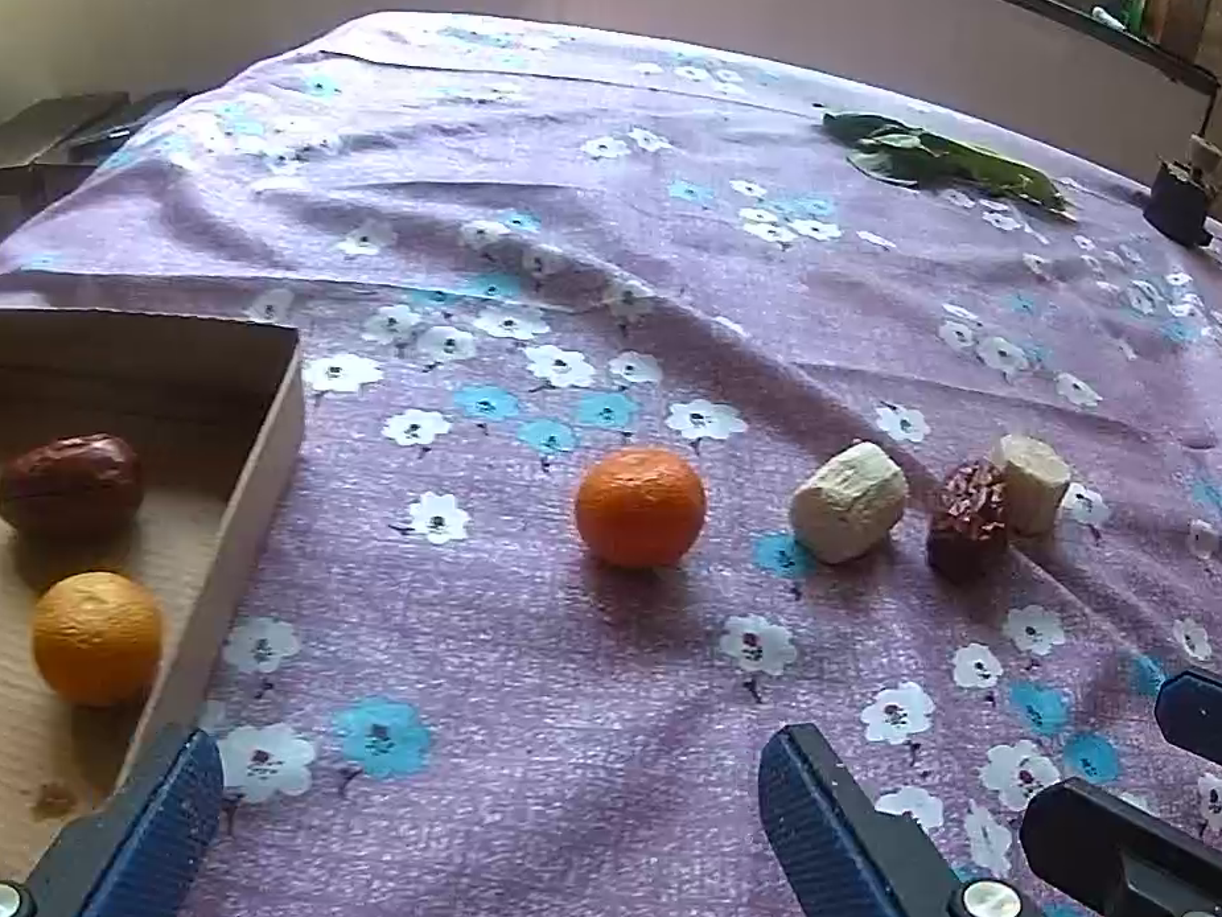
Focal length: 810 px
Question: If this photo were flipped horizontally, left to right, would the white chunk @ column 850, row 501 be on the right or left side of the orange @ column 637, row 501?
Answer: Left

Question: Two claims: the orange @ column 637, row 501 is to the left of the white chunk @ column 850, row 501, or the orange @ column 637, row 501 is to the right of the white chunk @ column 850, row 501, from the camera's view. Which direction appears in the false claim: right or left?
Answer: Right

